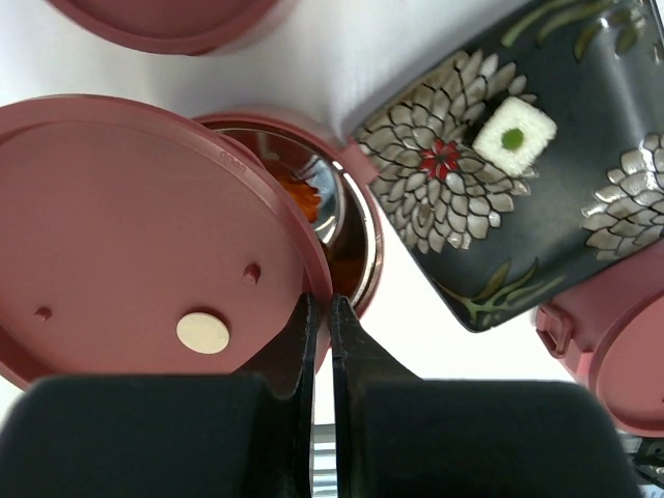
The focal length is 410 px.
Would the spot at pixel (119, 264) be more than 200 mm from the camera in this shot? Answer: No.
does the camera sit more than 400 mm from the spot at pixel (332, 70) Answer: No.
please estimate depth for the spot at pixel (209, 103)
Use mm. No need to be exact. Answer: 262 mm.
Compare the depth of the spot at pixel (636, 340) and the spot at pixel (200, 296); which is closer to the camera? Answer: The spot at pixel (200, 296).
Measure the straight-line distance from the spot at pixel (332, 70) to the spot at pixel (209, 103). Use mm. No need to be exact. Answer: 83 mm.
